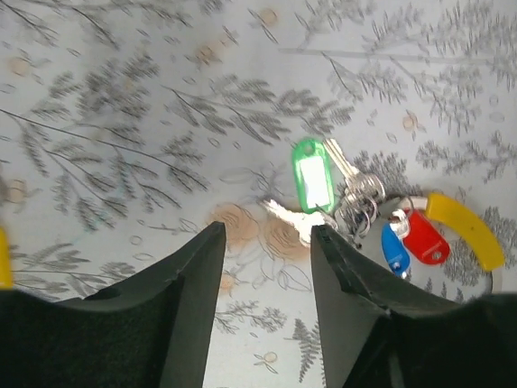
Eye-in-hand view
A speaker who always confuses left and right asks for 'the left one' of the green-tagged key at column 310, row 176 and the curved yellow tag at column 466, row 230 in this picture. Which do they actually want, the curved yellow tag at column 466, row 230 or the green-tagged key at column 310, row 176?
the curved yellow tag
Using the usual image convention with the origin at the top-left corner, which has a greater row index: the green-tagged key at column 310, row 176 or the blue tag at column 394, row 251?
the blue tag
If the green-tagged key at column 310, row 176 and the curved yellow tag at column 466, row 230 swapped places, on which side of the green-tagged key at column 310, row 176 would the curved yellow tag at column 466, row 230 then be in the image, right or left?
left
